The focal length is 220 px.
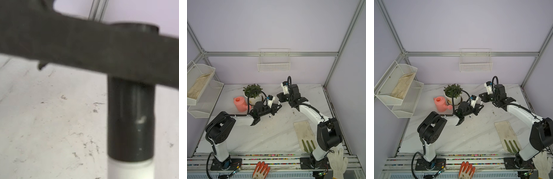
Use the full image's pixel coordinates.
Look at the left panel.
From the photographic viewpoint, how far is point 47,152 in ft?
0.963

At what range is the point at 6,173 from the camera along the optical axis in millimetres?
260

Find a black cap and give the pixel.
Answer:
[130, 118]

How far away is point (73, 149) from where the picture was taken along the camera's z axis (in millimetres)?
306

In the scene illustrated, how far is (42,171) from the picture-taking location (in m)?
0.272

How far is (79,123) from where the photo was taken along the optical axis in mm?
342

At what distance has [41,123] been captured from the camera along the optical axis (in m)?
0.326

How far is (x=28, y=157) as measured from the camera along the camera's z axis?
28.1cm
